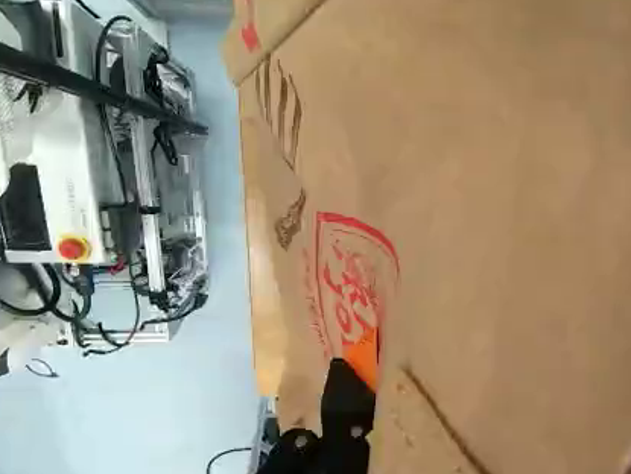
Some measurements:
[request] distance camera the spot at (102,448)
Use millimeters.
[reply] roughly 1241 millimeters
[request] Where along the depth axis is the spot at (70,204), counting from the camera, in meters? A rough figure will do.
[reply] roughly 0.60 meters
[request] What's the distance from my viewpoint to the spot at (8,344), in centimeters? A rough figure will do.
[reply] roughly 62 centimeters
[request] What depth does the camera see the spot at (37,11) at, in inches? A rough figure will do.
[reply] roughly 22 inches
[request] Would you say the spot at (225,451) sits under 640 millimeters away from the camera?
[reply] no
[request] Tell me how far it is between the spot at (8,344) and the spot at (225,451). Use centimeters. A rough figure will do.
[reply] roughly 89 centimeters
